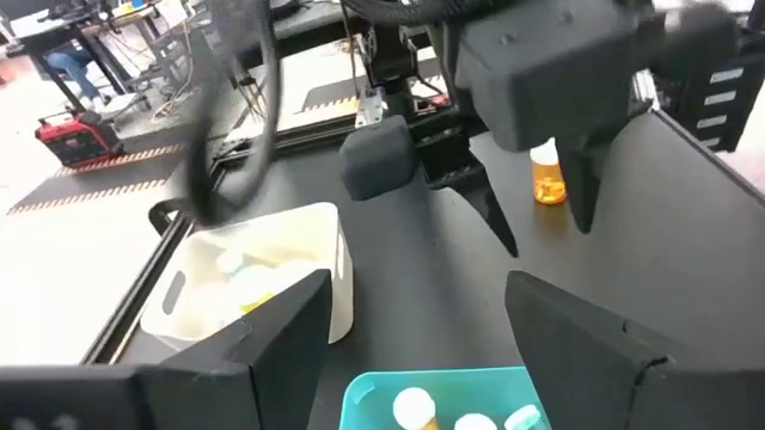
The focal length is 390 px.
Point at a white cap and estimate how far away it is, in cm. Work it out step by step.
Location: (412, 404)
Endpoints: (393, 408), (434, 408)
Apparent size = 434 - 393 = 41 px
Physical size ~ 2.9 cm
Distance = focal length * physical size / apparent size = 390 * 2.9 / 41 = 27.6 cm
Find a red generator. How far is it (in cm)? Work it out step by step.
Location: (80, 139)
Endpoints: (71, 113), (84, 164)
Apparent size = sqrt((84 - 71)**2 + (164 - 113)**2) = 53 px
Physical size ~ 40.3 cm
Distance = focal length * physical size / apparent size = 390 * 40.3 / 53 = 296.5 cm
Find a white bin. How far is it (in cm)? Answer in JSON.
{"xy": [285, 237], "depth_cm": 46.2}
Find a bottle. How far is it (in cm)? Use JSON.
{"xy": [545, 167], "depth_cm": 43.7}
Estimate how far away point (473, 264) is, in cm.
43.3
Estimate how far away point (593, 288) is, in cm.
37.5
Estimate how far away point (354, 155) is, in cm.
19.4
